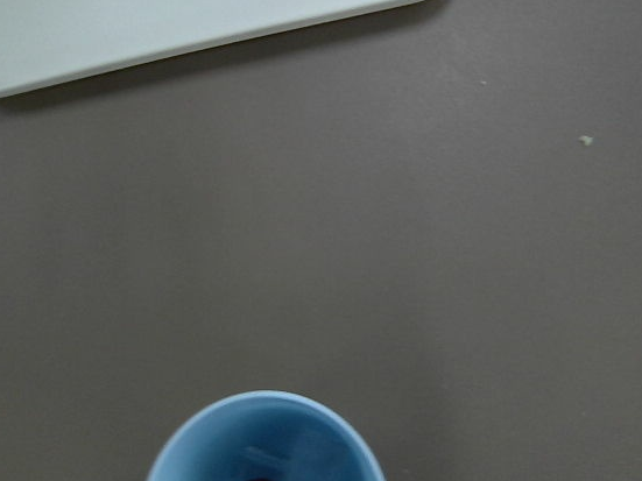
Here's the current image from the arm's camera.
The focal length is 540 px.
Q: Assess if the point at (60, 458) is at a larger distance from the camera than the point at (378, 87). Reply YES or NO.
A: NO.
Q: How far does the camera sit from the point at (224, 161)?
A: 28.7 centimetres.
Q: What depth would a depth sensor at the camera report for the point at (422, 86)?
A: 28.9 centimetres.
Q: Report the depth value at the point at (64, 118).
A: 30.4 centimetres.
